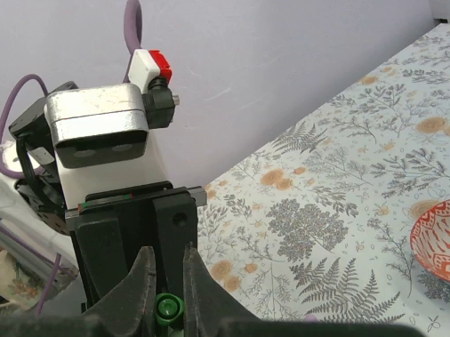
**What distance along the pointing axis separates the jaws from the small red patterned bowl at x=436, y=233? Round it. Don't use digits.**
fifteen centimetres

**Can you see if the small red patterned bowl is left of the fingertips?**
no

